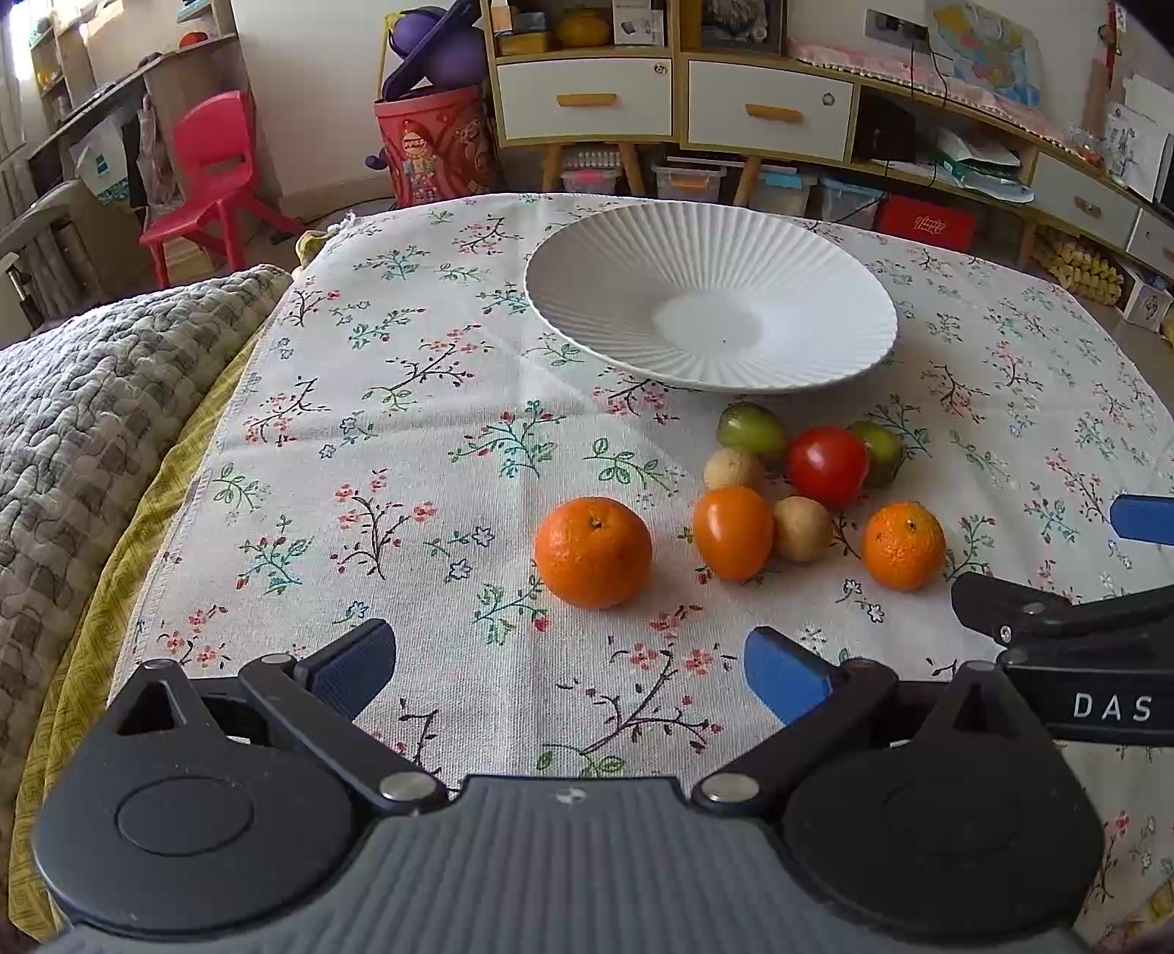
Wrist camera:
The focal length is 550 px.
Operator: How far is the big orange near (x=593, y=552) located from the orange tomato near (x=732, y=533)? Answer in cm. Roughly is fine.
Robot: 5 cm
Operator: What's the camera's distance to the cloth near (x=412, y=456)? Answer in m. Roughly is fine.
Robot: 0.26 m
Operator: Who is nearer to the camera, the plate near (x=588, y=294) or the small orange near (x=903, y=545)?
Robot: The small orange
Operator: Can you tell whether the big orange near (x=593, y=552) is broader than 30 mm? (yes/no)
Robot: Yes
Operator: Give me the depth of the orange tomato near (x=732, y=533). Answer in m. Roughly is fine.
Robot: 0.20 m
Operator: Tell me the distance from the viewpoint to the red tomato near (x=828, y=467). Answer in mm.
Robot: 210 mm
